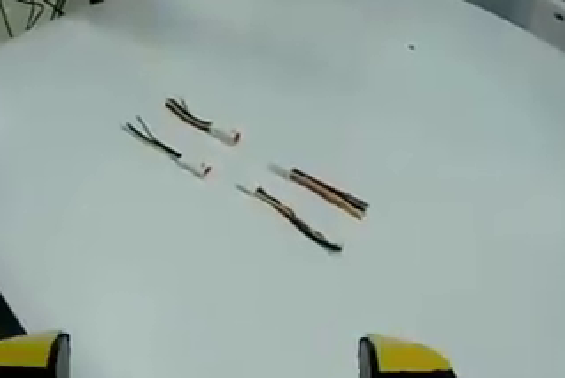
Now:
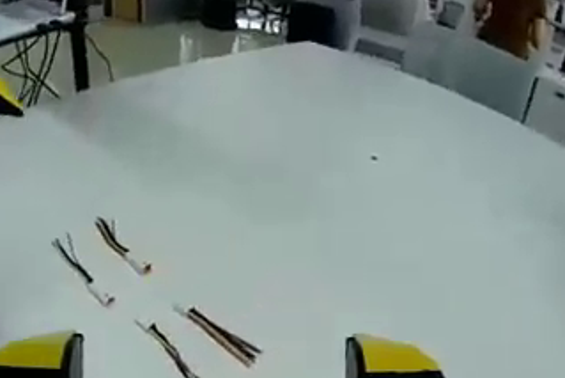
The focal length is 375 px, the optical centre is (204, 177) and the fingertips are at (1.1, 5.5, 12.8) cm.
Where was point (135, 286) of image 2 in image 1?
[228, 156]
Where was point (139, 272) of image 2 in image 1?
[227, 143]
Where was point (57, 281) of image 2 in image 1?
[141, 160]
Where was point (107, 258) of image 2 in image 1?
[188, 134]
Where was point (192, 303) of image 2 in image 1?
[292, 165]
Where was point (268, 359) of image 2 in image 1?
[374, 212]
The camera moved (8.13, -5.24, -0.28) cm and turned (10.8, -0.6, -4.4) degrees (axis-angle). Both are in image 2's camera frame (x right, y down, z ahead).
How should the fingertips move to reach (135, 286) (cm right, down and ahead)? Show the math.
Same point in image 1: (228, 156)
Lens distortion: small
With the camera's turn undone = (228, 156) rotated by (-10.8, 0.6, 4.4) degrees = (231, 229)
Disparity in x = 231 - 135 = 96 px
Pixels from centre = 231 - 204 = 27 px
Depth = (focal length * move right - pixels from centre * move ahead) / disparity = (375 * 8.13 - 27 * (-0.28)) / 96 = (3048.75 - (-7.56)) / 96 = 3056.31 / 96 = 31.8 cm
Right of the camera ≈ -6.1 cm
Down from the camera ≈ 9.6 cm
From the fingertips = (right, down, depth) - fingertips = (-6.1, 9.6, 31.8) - (1.1, 5.5, 12.8) = (-7.2, 4.1, 19.0) cm
Between the fingers? no
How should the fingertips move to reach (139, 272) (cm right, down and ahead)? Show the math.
Same point in image 1: (227, 143)
Lens distortion: small
With the camera's turn undone = (227, 143) rotated by (-10.8, 0.6, 4.4) degrees = (231, 216)
Disparity in x = 231 - 139 = 92 px
Pixels from centre = 231 - 204 = 27 px
Depth = (focal length * move right - pixels from centre * move ahead) / disparity = (375 * 8.13 - 27 * (-0.28)) / 92 = (3048.75 - (-7.56)) / 92 = 3056.31 / 92 = 33.2 cm
Right of the camera ≈ -6.0 cm
Down from the camera ≈ 8.7 cm
From the fingertips = (right, down, depth) - fingertips = (-6.0, 8.7, 33.2) - (1.1, 5.5, 12.8) = (-7.1, 3.2, 20.4) cm
Between the fingers? no
